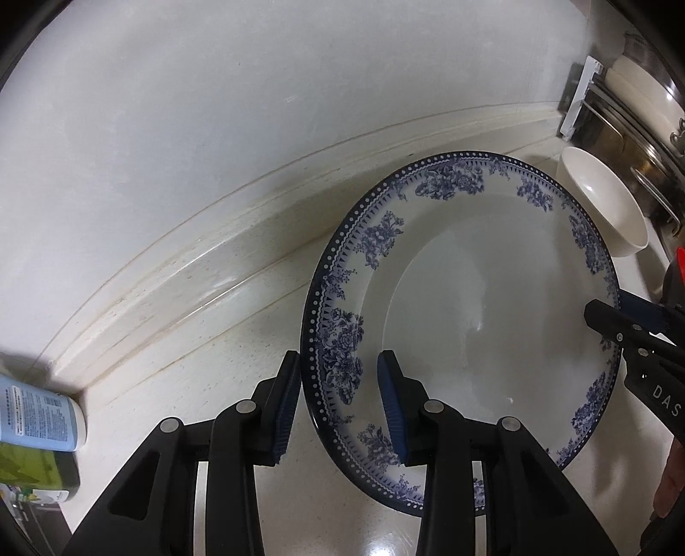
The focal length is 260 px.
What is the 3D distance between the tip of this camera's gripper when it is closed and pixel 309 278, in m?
0.087

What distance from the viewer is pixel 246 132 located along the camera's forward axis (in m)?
0.145

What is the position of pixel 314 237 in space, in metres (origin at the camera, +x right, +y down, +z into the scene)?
(-0.019, -0.043, 0.211)

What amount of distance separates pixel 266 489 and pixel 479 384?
158 millimetres

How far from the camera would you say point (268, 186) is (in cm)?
18.7

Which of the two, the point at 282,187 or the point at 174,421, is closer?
the point at 174,421

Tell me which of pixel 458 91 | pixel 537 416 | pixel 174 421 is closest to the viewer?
pixel 174 421

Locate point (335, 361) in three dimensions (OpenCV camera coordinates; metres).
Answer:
(-0.002, 0.033, 0.118)

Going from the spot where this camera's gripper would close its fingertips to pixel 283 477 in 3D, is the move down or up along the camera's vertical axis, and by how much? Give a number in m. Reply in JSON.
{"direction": "down", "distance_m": 0.094}

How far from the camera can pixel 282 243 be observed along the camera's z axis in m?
0.206

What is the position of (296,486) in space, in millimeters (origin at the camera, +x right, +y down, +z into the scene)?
(-29, 134, 143)

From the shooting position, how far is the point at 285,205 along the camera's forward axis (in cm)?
19.8

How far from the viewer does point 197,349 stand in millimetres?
186

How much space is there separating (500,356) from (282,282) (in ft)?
0.532

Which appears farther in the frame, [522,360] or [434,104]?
[434,104]

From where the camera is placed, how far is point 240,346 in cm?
18.5

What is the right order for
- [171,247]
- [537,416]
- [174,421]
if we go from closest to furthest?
[174,421]
[537,416]
[171,247]

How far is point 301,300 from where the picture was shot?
0.195 m

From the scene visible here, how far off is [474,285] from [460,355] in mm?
41

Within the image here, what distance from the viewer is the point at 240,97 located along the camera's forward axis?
0.398 feet

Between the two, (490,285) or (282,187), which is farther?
(282,187)

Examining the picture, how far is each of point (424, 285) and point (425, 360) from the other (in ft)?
0.129

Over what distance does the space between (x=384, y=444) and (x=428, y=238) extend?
11.0cm

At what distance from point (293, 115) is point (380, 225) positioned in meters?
0.108

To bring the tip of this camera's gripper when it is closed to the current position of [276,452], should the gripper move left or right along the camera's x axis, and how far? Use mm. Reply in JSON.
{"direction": "left", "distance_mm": 19}

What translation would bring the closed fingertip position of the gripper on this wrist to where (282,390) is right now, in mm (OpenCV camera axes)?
(-20, 1, -43)

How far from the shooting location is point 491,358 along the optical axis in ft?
0.428
